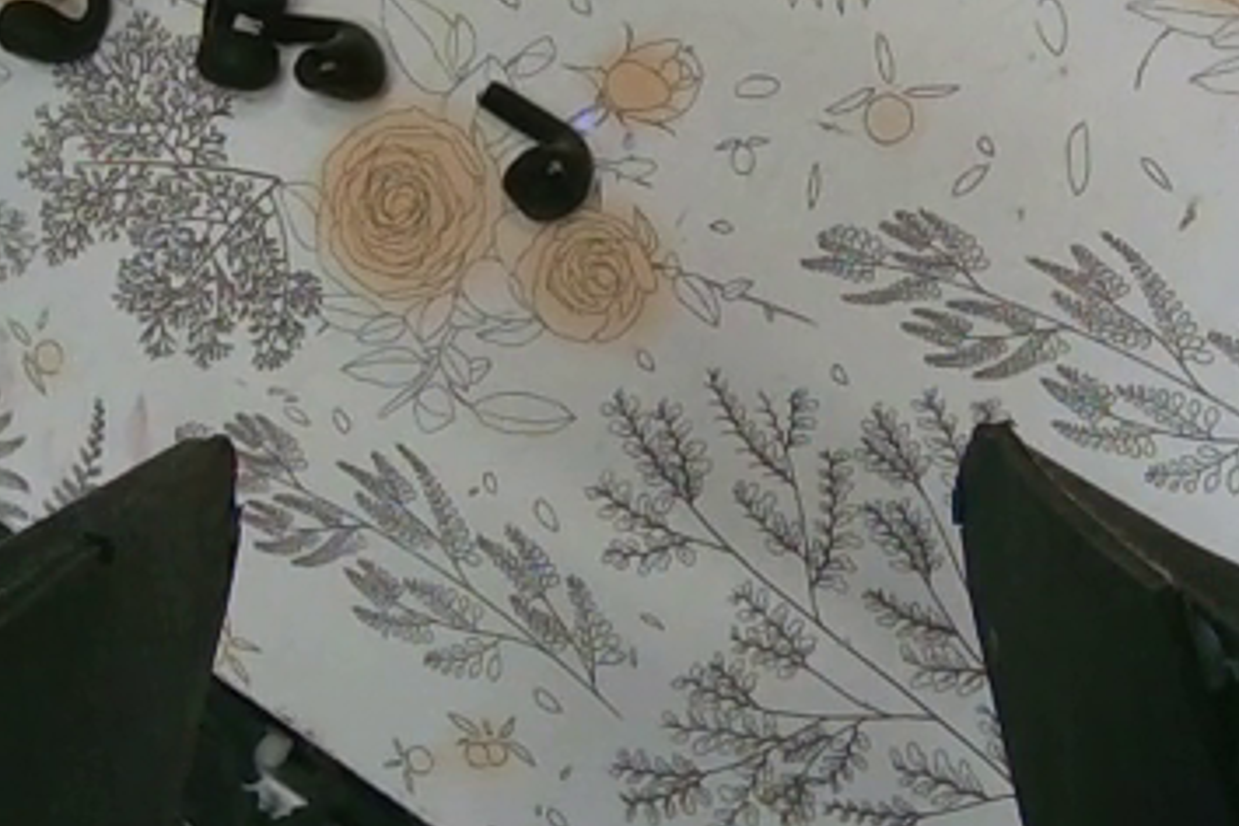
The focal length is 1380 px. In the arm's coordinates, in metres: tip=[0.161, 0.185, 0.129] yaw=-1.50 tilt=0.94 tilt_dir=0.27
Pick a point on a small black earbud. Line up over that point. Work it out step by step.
Small black earbud: at (551, 180)
Where the gripper would land: (768, 414)
Gap right in the picture ≈ -0.040 m
Gap up in the picture ≈ 0.045 m
Picture right, in the arm's axes = (cos(yaw), sin(yaw)) = (cos(-1.50), sin(-1.50)) = (0.071, -0.997)
Picture up, in the arm's axes = (-sin(yaw), cos(yaw)) = (0.997, 0.071)
Move = gap right · picture right + gap up · picture up = -0.040 · (0.071, -0.997) + 0.045 · (0.997, 0.071) = (0.042, 0.043) m
Target = tip + move = (0.161, 0.185) + (0.042, 0.043) = (0.203, 0.228) m
Distance to move = √(0.042² + 0.043²) = 0.060 m
Lined up before moving (within 0.02 m)? 0.060 ≥ 0.02, so no
